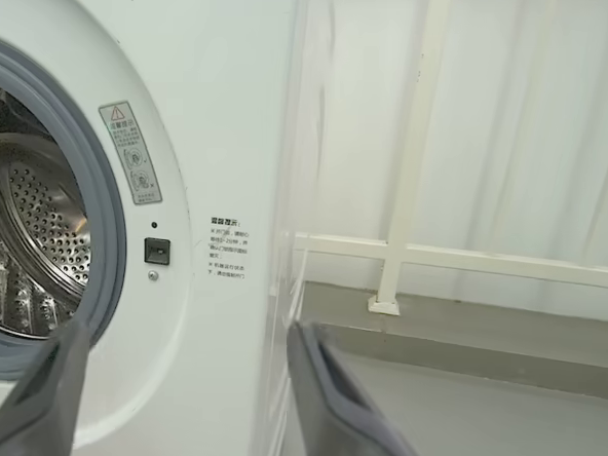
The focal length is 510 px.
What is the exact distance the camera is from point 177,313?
407mm

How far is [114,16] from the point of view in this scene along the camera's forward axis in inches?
13.04

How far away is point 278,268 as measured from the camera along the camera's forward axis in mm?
406

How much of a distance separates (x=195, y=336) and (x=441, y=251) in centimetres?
95.0

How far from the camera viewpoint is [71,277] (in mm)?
770

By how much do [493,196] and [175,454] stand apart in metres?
1.047

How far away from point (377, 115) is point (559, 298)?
625 mm

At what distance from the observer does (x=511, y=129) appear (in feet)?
4.090

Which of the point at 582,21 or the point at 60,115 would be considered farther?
the point at 582,21

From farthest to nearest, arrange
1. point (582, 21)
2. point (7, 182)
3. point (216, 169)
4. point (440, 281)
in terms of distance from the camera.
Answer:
point (440, 281) → point (582, 21) → point (7, 182) → point (216, 169)

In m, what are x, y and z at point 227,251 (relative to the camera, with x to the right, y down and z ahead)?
(-0.056, 0.017, 0.372)

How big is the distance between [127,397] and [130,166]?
8.45 inches

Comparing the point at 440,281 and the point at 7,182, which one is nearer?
the point at 7,182

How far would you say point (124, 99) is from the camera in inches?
14.28

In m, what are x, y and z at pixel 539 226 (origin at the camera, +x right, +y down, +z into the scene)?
(0.513, -0.001, 1.301)

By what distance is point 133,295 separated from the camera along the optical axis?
411 mm

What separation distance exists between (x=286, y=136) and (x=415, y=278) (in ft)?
3.626

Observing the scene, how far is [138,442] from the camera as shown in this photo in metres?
0.429

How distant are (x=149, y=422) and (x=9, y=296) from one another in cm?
41.5

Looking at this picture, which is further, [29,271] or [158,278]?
[29,271]

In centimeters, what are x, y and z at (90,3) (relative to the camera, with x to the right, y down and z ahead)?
(-14.4, -15.6, 32.9)

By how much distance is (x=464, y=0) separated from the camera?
1.181 m

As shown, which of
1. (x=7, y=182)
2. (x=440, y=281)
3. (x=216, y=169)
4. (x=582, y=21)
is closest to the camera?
(x=216, y=169)
